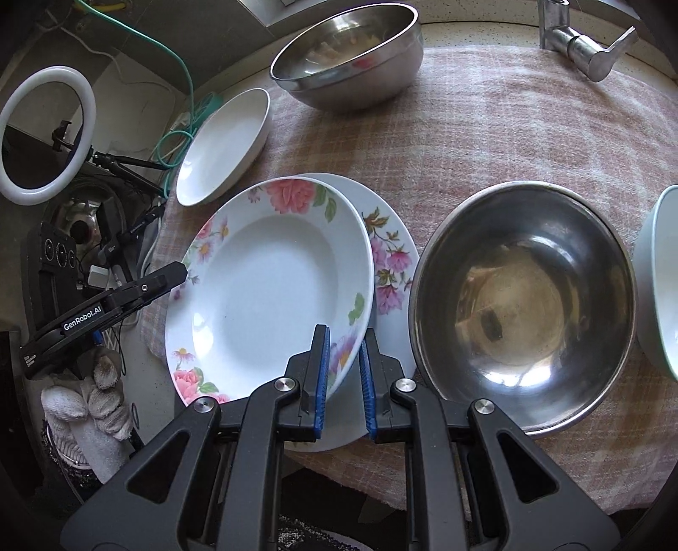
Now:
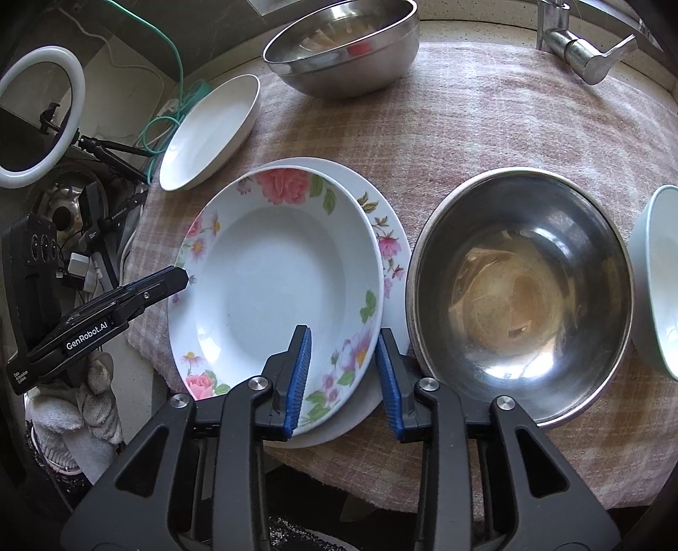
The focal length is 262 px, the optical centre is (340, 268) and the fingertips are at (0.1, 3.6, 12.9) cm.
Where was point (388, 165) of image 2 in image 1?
[399, 177]
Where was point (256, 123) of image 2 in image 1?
[269, 136]
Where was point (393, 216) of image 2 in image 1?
[403, 229]
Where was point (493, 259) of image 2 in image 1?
[500, 269]
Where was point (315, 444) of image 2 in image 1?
[335, 447]
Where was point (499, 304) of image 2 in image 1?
[506, 313]
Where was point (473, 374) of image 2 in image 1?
[477, 380]
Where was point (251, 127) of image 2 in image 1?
[264, 141]
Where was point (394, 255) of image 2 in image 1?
[406, 268]
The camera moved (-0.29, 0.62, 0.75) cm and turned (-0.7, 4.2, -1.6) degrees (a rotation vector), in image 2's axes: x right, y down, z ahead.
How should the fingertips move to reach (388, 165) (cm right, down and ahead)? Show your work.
In image 1: (399, 177)
Lens distortion: too large to triangulate
Estimated depth ≈ 17.5 cm
Right of the camera ≈ 3.5 cm
Down from the camera ≈ -7.4 cm
From the fingertips = (right, down, depth) - fingertips = (3.5, -7.4, 17.5) - (0.1, 3.6, 12.9) = (3.4, -11.0, 4.6) cm
Between the fingers? no
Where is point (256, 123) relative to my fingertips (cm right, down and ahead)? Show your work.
In image 1: (269, 136)
Lens distortion: too large to triangulate
Estimated depth ≈ 25.6 cm
Right of the camera ≈ -9.6 cm
Down from the camera ≈ -16.7 cm
From the fingertips = (right, down, depth) - fingertips = (-9.6, -16.7, 25.6) - (0.1, 3.6, 12.9) = (-9.7, -20.3, 12.7) cm
Between the fingers? no
